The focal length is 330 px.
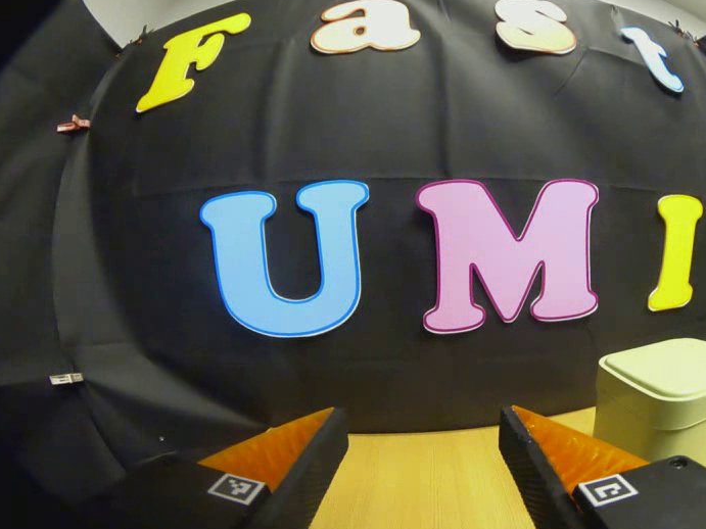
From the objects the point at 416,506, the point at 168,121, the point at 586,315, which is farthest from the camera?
the point at 168,121

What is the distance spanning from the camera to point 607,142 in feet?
1.615

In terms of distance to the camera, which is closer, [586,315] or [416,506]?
[416,506]

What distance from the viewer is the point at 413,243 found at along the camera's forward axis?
0.559 metres

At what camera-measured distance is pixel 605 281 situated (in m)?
0.501

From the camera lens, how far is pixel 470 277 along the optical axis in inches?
21.53

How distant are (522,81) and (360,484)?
980 millimetres

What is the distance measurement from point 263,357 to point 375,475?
348 mm

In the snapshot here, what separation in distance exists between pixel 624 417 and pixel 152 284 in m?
0.877

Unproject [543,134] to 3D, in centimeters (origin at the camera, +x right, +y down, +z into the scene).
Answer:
(35.9, -29.8, 51.6)

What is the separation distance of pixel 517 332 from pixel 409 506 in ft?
1.387

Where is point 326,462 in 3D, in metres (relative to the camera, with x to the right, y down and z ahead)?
(-0.016, 0.092, 0.114)

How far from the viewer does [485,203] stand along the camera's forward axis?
535 millimetres

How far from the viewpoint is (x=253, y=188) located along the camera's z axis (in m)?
0.593

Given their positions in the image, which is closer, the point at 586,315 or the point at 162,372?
the point at 586,315

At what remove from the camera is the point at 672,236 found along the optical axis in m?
0.466

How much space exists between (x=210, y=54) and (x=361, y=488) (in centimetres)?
114.3

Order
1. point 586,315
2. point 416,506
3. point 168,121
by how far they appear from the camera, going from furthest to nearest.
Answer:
point 168,121 > point 586,315 > point 416,506

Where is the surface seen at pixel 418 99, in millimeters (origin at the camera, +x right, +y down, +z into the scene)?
(111, -364, 552)

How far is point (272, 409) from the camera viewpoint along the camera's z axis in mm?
681

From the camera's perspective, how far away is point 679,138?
0.449 metres

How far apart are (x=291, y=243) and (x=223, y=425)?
0.538 metres
